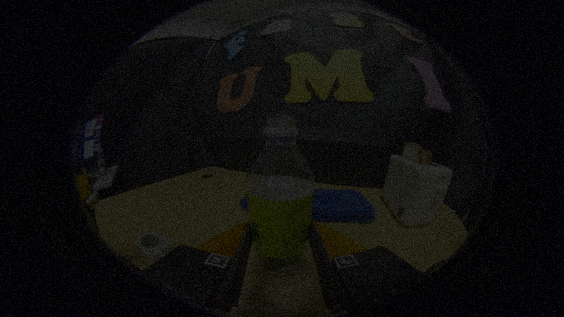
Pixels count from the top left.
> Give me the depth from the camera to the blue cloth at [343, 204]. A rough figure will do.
0.31 meters
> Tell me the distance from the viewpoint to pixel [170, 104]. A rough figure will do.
0.72 meters
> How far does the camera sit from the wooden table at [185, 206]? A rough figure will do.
0.31 meters
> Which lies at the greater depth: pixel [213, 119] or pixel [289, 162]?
Pixel [213, 119]
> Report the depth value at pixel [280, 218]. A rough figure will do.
0.10 meters
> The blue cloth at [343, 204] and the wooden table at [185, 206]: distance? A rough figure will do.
0.43 meters
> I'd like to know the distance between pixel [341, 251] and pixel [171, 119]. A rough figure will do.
1.20 meters
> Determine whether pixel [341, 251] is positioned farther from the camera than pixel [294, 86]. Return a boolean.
False
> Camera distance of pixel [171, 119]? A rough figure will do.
0.76 meters
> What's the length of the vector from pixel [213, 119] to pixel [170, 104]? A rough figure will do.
0.45 meters
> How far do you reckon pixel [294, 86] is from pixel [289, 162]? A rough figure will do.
0.56 meters
